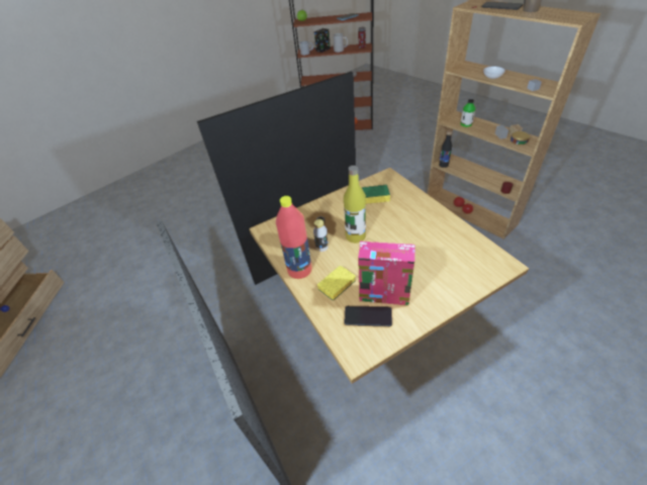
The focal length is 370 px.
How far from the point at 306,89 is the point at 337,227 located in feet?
2.040

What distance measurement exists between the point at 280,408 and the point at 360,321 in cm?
77.0

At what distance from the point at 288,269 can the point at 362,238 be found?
0.982 ft

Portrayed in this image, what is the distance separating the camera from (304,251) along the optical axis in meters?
1.182

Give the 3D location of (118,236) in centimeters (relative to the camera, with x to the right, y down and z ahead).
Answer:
(-140.4, -3.8, 253.2)

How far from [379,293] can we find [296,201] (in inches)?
36.21

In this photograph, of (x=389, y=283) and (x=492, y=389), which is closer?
(x=389, y=283)

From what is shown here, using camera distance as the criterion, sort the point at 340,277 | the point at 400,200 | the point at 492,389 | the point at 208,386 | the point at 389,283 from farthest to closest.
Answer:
the point at 208,386, the point at 492,389, the point at 400,200, the point at 340,277, the point at 389,283

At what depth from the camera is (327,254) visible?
1329 mm

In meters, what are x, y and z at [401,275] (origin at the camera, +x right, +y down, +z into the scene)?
(0.222, 0.093, 1.047)

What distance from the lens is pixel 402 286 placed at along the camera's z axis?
1082mm

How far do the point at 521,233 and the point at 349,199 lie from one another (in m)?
1.498

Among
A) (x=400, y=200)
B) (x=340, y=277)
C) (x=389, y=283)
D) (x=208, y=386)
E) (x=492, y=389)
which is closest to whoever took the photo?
(x=389, y=283)

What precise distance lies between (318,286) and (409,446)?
2.657 feet

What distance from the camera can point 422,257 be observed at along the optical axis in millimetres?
1280

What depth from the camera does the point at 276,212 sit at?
1884mm

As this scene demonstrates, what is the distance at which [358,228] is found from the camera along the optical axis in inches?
51.34

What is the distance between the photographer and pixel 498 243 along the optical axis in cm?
219.2

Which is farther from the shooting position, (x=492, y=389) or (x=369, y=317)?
(x=492, y=389)

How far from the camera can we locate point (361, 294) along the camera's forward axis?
3.754 feet

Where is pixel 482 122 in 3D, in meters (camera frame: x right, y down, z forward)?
(0.888, -0.668, 2.059)

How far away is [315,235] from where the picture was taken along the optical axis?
1291 millimetres

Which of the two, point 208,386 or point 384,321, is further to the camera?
point 208,386
